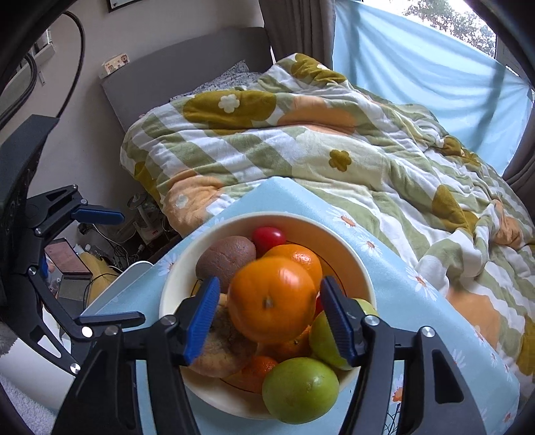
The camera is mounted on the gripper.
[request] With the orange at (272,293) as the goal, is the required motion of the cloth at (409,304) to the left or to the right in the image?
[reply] left
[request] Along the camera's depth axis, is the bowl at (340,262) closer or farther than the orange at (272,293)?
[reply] farther
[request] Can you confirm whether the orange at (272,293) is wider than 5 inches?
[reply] no
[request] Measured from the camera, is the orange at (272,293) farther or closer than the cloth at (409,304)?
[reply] closer
